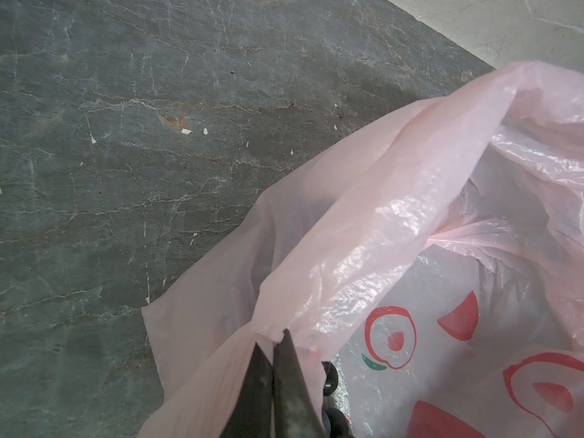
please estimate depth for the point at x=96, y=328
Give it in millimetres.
131 mm

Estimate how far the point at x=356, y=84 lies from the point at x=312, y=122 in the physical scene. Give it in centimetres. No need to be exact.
8 cm

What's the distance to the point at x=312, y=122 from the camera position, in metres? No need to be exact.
0.23 m

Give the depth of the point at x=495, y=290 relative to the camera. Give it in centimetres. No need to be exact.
25 cm

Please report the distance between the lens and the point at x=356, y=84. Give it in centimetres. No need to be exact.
26 cm

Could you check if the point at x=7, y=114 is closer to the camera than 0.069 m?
no

